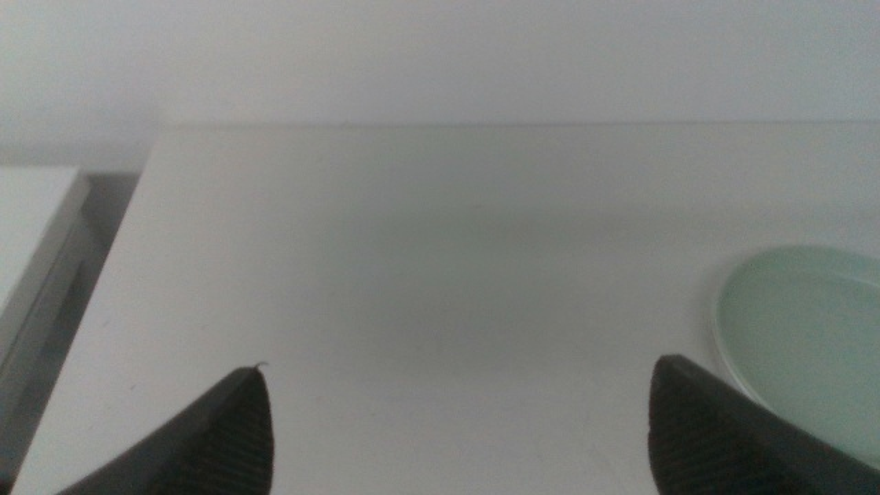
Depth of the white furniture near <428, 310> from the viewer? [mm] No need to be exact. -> 459
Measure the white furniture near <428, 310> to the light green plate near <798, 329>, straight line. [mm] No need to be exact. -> 268
